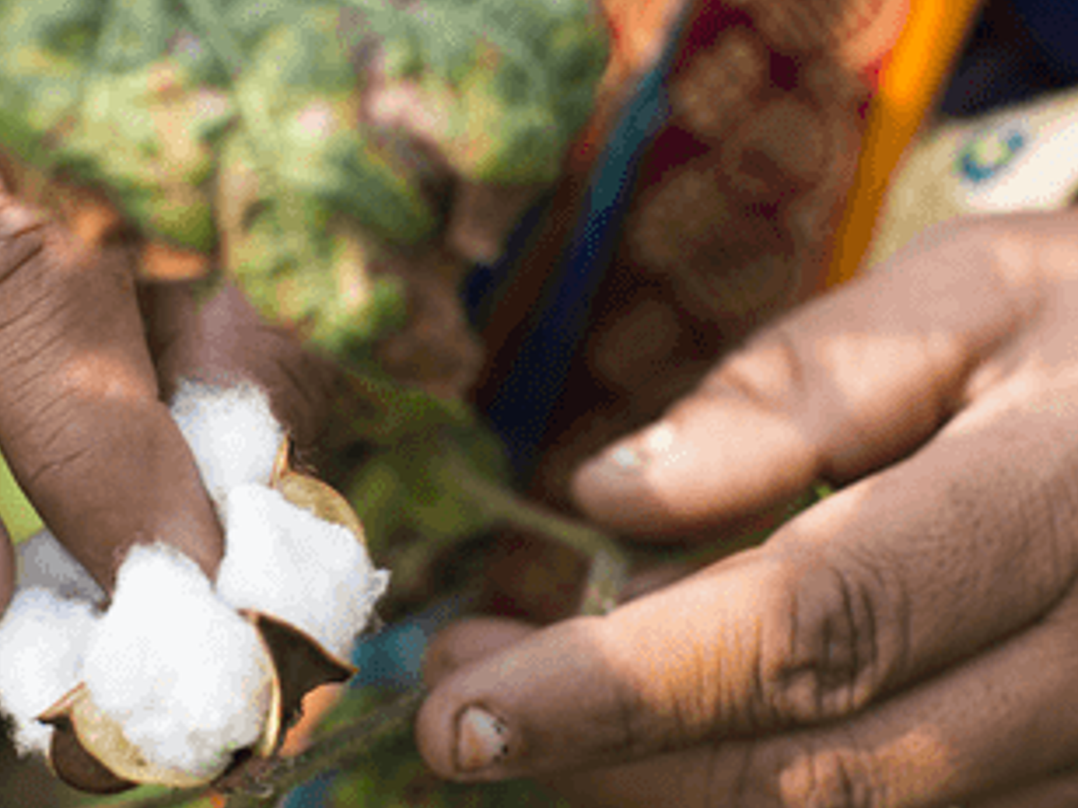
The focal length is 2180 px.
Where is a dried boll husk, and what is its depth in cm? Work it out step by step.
Position in the image: (281, 687)
Edge pixels: (85, 792), (365, 543)
Apparent size = sqrt((365 - 85)^2 + (792 - 543)^2) = 375 px
Actual size ≈ 3.7 cm
Depth = focal length * actual size / apparent size = 2180 * 3.7 / 375 = 21.5 cm
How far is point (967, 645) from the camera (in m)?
0.287
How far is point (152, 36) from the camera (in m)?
0.176
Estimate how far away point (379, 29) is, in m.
0.176
